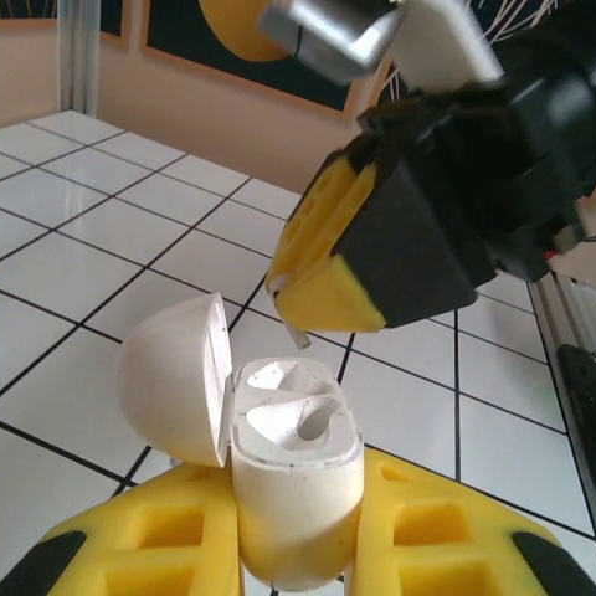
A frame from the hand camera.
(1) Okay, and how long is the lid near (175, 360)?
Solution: 2.3 cm
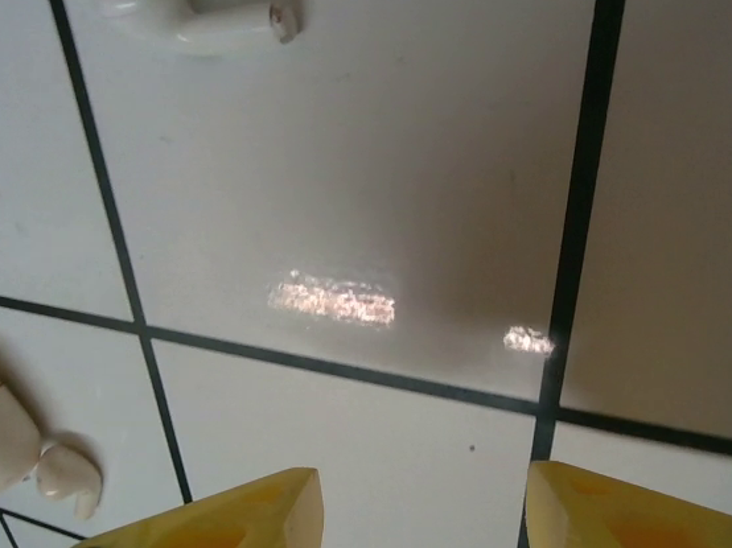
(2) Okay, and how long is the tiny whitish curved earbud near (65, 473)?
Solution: 2.3 cm
